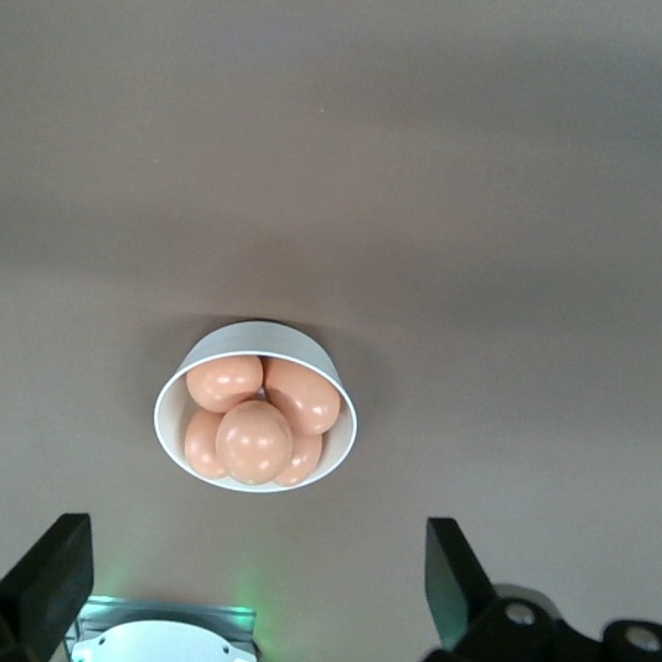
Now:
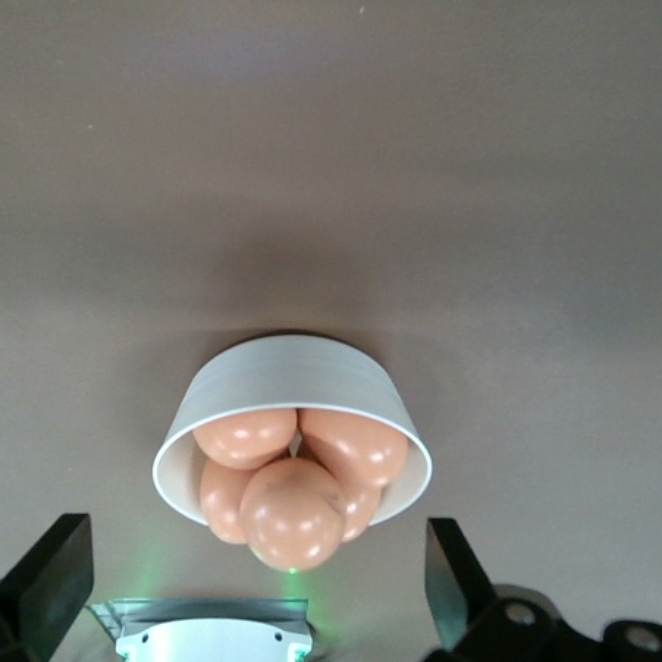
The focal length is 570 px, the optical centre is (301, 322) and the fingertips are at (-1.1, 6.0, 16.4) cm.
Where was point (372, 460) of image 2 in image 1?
[314, 411]
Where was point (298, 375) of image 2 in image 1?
[268, 340]
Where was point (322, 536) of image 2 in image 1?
[275, 454]
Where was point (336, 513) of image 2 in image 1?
[287, 438]
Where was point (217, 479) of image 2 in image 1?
[200, 424]
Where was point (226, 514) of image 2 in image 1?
[204, 456]
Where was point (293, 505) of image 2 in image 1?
[256, 425]
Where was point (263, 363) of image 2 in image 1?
[242, 333]
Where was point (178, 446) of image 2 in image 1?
[174, 392]
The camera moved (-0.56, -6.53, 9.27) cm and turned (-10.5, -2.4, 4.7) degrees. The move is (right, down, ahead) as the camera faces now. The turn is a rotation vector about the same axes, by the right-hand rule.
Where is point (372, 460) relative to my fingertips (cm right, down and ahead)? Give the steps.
Same point in image 1: (314, 411)
Lens distortion: small
Corrected for the turn = (314, 411) rotated by (10.5, 2.4, -4.7) degrees = (341, 304)
Disparity in y = 304 - 460 = -156 px
Pixels from centre = 304 - 322 = -18 px
Depth = (focal length · move down - pixels from centre · move ahead) / disparity = (570 · (-6.53) - (-18) · 9.27) / (-156) = (-3722.1 - (-166.86)) / (-156) = -3555.24 / (-156) = 22.8 cm
Right of the camera = (x - centre x) · depth / focal length = (372 - 301) · 22.8 / 570 = 2.8 cm
Down from the camera = (y - centre y) · depth / focal length = (460 - 322) · 22.8 / 570 = 5.5 cm
From the fingertips = (right, down, depth) - fingertips = (2.8, 5.5, 22.8) - (-1.1, 6.0, 16.4) = (3.9, -0.5, 6.4) cm
Would closing now pinch that exact spot? no
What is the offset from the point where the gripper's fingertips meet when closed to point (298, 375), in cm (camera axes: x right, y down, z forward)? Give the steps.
Same point in image 1: (268, 340)
Lens distortion: small
Corrected for the turn = (268, 340) rotated by (10.5, 2.4, -4.7) degrees = (289, 237)
Disparity in y = 237 - 375 = -138 px
Pixels from centre = 237 - 322 = -85 px
Depth = (focal length · move down - pixels from centre · move ahead) / disparity = (570 · (-6.53) - (-85) · 9.27) / (-138) = (-3722.1 - (-787.95)) / (-138) = -2934.15 / (-138) = 21.3 cm
Right of the camera = (x - centre x) · depth / focal length = (298 - 301) · 21.3 / 570 = -0.1 cm
Down from the camera = (y - centre y) · depth / focal length = (375 - 322) · 21.3 / 570 = 2.0 cm
From the fingertips = (right, down, depth) - fingertips = (-0.1, 2.0, 21.3) - (-1.1, 6.0, 16.4) = (1.0, -4.0, 4.9) cm
Would closing now pinch that exact spot? no
